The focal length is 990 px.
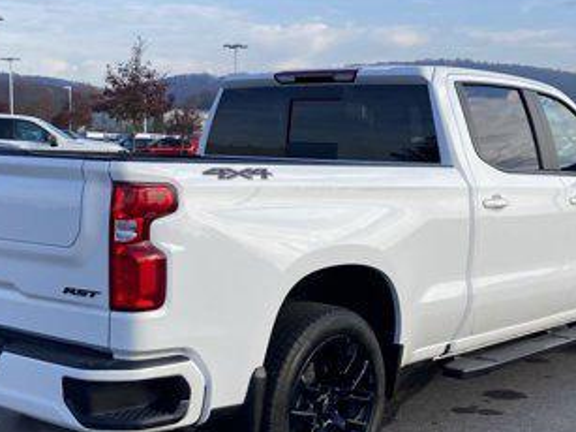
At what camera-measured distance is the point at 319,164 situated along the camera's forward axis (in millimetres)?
4689

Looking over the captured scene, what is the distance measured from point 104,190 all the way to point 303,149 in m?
2.30

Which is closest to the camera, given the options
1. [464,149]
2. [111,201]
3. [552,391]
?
[111,201]

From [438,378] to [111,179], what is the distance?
3522 millimetres

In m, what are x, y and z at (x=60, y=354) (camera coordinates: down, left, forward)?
(0.50, 0.82, 3.56)

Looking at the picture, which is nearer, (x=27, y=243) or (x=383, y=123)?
(x=27, y=243)

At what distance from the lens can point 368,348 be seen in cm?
435

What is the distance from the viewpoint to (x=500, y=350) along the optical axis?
5.48m

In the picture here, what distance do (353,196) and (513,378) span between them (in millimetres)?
2758

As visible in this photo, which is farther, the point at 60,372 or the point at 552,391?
the point at 552,391

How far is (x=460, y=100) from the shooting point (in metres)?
5.21

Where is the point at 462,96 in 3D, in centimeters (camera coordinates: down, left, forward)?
(-62, -91, 523)

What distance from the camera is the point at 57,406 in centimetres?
350

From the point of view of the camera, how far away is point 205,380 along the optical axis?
3.64 meters

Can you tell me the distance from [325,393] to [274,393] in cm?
44

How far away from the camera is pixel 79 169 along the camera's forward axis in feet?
11.5

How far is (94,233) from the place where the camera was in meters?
3.44

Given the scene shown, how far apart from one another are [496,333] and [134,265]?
101 inches

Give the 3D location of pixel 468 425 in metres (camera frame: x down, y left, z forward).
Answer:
(1.14, -0.98, 5.39)

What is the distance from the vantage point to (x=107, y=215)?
341 cm

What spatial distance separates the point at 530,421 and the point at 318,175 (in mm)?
2261

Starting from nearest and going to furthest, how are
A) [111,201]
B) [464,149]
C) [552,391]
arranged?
[111,201] < [464,149] < [552,391]
